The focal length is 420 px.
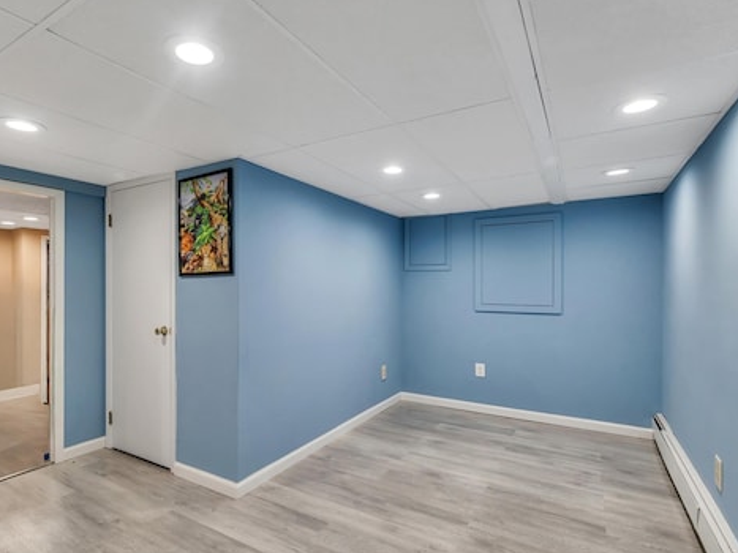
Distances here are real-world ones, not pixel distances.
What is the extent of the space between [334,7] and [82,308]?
10.1 feet

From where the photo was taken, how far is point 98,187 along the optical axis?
3289 millimetres

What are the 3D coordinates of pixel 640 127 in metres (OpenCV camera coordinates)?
(1.38, -0.76, 2.30)

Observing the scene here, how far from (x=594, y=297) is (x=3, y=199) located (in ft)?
17.4

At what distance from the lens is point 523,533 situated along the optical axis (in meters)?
2.33

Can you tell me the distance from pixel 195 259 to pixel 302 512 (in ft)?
5.86

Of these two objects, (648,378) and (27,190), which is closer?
(27,190)

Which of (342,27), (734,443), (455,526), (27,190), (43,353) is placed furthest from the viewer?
(43,353)

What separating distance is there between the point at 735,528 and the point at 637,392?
2.21 m

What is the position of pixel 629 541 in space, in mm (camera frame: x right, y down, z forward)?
(1363, 1401, 2287)

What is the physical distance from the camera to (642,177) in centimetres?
337

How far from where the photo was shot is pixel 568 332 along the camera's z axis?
4.22 meters

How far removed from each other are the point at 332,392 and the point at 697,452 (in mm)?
2464

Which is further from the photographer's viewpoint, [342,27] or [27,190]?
[27,190]

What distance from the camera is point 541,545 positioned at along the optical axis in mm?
2218

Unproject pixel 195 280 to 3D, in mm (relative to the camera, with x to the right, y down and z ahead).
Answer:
(-1234, 31, 2883)

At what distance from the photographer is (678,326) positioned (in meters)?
3.13

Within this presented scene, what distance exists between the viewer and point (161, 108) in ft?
6.17

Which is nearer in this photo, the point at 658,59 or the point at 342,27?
the point at 342,27

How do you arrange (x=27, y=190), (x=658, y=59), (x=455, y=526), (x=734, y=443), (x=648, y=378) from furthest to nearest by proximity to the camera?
1. (x=648, y=378)
2. (x=27, y=190)
3. (x=455, y=526)
4. (x=734, y=443)
5. (x=658, y=59)

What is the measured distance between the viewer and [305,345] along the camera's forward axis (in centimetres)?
329

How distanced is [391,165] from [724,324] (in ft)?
6.46

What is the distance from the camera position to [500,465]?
10.6ft
